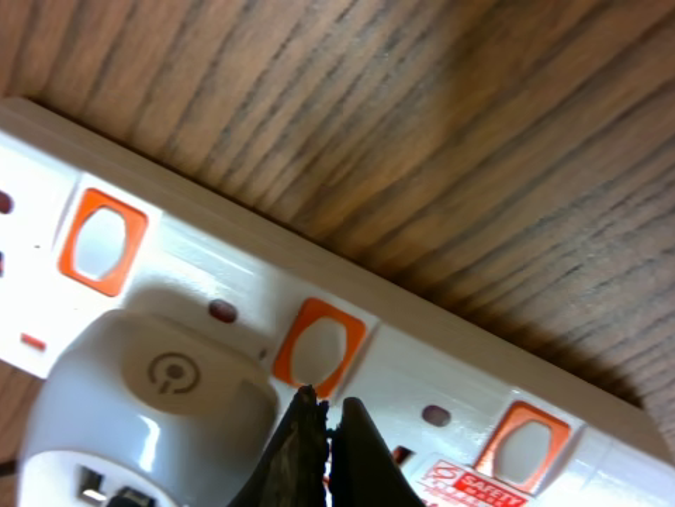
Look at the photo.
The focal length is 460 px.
Quick sanity check: point (644, 41) more than 20 cm out from the camera?
No
Estimate depth: point (404, 73). I need it in centimeters. A rough figure will do. Reply in plain English.
Depth: 9 cm.
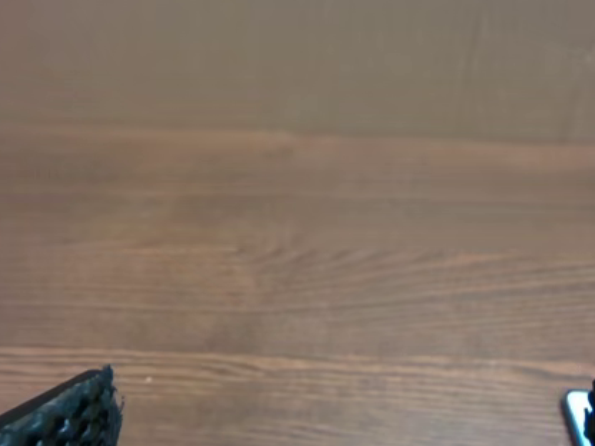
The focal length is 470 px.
Quick sanity check: point (126, 412) more than 20 cm out from the camera?
Yes
Estimate depth: point (339, 295). I need it in centimeters. A rough figure will do. Reply in plain English.
Depth: 37 cm.
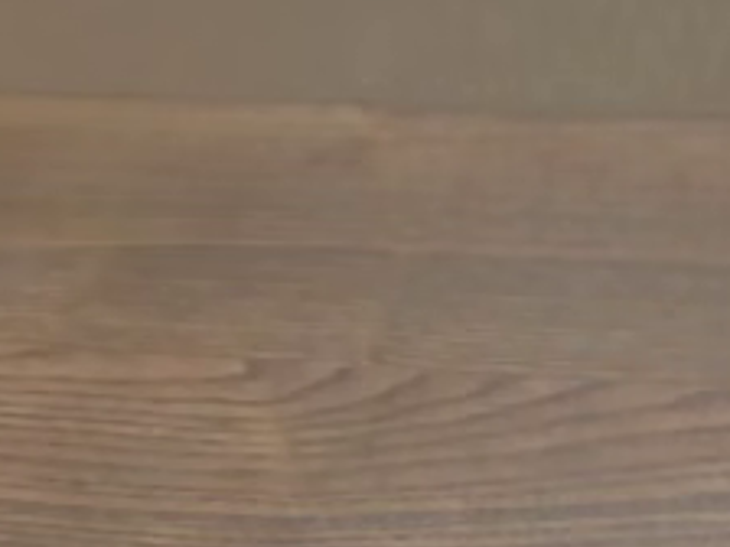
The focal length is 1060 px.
Quick sanity check: point (14, 363) more than 20 cm out from the camera?
Yes
Estimate depth: point (4, 424). I need it in centimeters. A rough figure will do. Reply in plain English.
Depth: 38 cm.
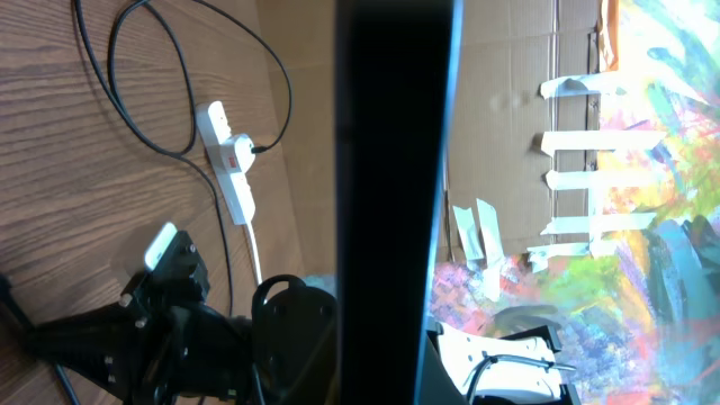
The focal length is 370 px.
Quick sanity check: point (689, 368) more than 300 cm out from the camera?
No
Estimate depth: point (632, 326). I need it in centimeters. A rough figure will do. Reply in plain English.
Depth: 117 cm.
